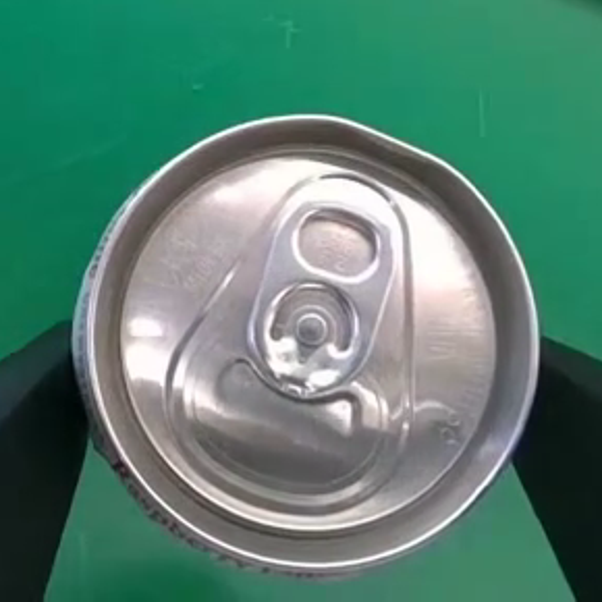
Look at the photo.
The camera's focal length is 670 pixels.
(1) What's the camera's distance to the can?
Options: 8.7 cm | 18.7 cm | 4.1 cm
Solution: 8.7 cm
(2) Before the grasp: does the can fit within a 3 cm grip aperture?
Options: No | Yes
Solution: No
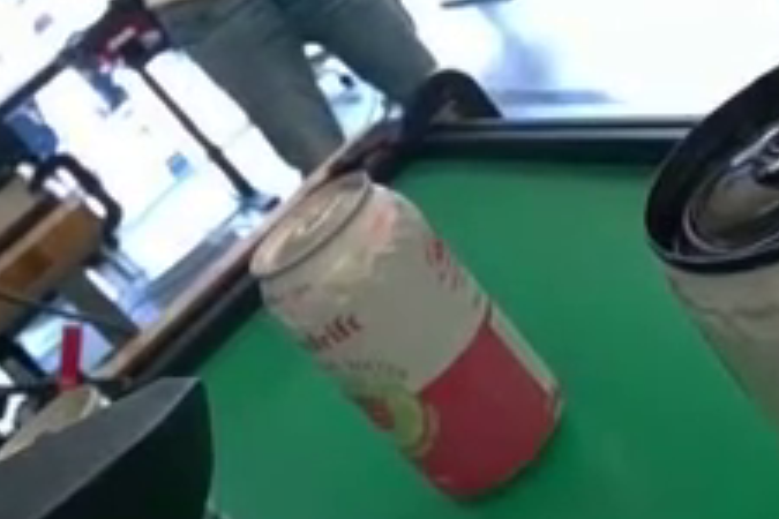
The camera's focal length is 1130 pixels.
(3) What's the camera's distance to the pink-and-white can?
Options: 39.5 cm | 24.2 cm | 14.9 cm
Solution: 39.5 cm
(4) Before the grasp: does the pink-and-white can fit within a 3.8 cm grip aperture?
Options: No | Yes
Solution: No
